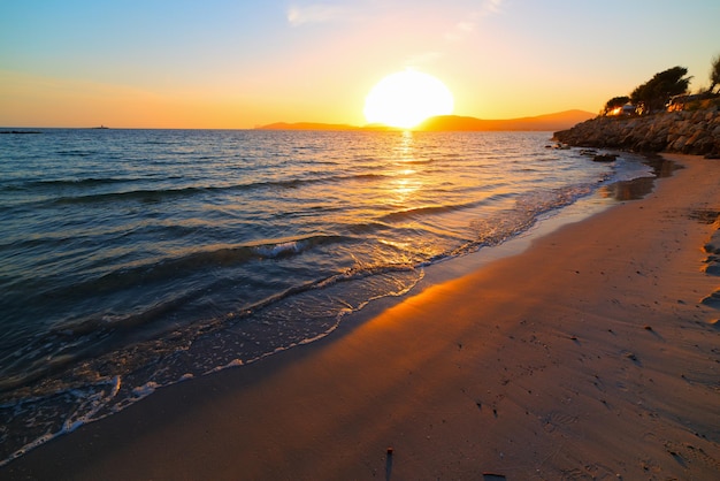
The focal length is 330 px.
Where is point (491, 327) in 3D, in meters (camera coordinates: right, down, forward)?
(2.18, 1.43, 5.48)

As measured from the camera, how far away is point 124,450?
11.1 ft

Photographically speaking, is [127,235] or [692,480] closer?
[692,480]

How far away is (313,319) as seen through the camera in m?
5.98

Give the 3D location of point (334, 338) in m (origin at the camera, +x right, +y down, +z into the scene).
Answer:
(-0.42, 1.59, 5.37)

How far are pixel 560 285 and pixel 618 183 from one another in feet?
62.8

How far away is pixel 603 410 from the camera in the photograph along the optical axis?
356 centimetres

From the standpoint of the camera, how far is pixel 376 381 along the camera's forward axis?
4.30 meters

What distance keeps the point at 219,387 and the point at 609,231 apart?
12.1 m

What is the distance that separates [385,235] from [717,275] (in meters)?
7.77

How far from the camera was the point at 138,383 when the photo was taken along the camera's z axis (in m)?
4.39

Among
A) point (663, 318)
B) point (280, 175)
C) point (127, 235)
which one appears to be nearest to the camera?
point (663, 318)

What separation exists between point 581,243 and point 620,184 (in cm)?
1477

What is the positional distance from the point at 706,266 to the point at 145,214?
16.9m

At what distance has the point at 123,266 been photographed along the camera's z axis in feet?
26.5

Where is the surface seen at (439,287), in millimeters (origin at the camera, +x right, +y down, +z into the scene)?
(1763, 1028, 7316)

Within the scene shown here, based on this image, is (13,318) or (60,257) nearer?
(13,318)

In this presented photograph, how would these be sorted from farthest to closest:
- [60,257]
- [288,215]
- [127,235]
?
[288,215] > [127,235] > [60,257]

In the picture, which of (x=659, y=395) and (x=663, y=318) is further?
(x=663, y=318)

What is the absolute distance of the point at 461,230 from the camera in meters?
11.7

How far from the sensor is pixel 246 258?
884 centimetres

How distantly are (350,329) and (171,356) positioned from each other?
2.74 meters

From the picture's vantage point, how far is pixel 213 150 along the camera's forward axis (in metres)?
47.6
